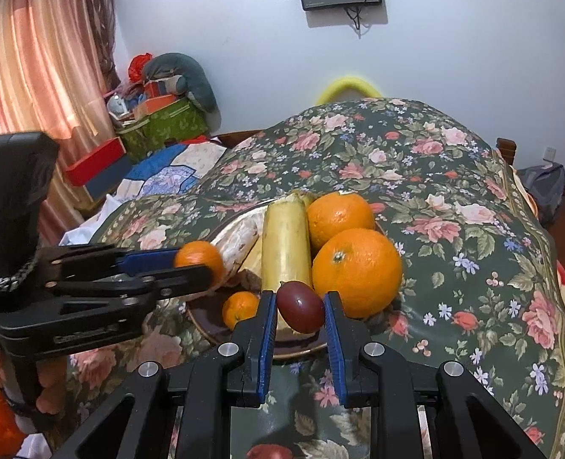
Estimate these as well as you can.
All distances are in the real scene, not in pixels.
Q: distance between point (473,314) and point (230,385)?
20.3cm
Point (121,126) to point (484,128), how far?
220.5cm
Say whether point (121,126) is located less than 74cm from the camera that shot this. Yes or no?
no
Range to point (230,385)?
6.6cm
What is the distance between the camera and point (128,297)?
11.5cm
